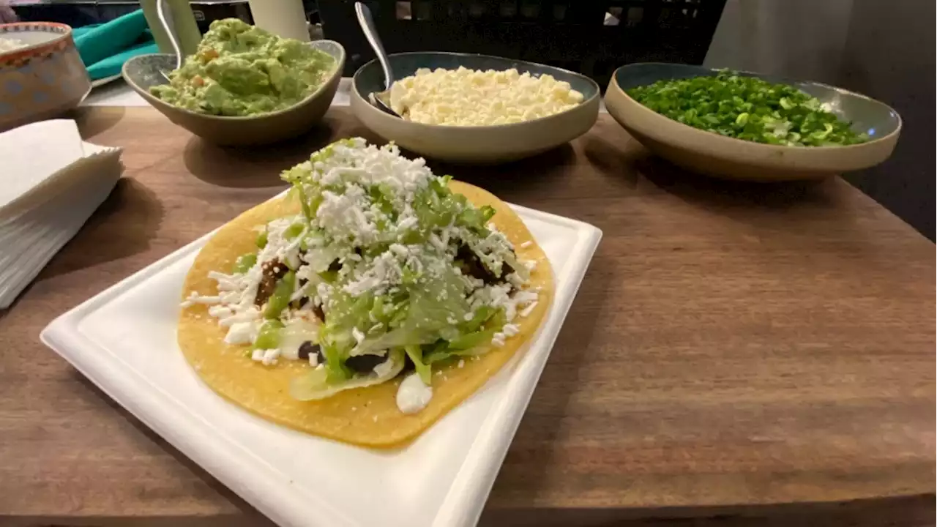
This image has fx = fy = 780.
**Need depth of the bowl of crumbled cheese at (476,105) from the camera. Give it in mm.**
about 517 mm

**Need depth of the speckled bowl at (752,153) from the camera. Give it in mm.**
about 469 mm

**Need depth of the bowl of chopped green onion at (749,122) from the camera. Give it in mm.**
about 494 mm

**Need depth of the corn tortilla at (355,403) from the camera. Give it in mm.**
about 337 mm

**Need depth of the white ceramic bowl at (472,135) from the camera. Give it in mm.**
about 479 mm

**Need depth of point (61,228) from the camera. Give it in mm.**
about 450 mm

